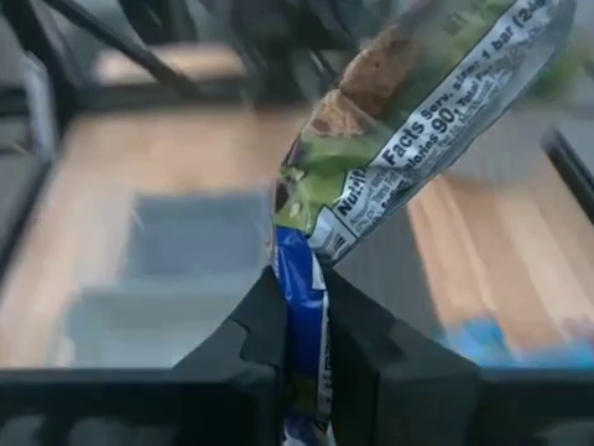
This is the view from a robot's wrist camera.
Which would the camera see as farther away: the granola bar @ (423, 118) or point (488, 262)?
point (488, 262)
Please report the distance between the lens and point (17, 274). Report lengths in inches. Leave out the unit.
17.9
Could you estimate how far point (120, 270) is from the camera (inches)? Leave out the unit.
18.0
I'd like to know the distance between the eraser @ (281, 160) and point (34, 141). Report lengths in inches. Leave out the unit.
Not in view
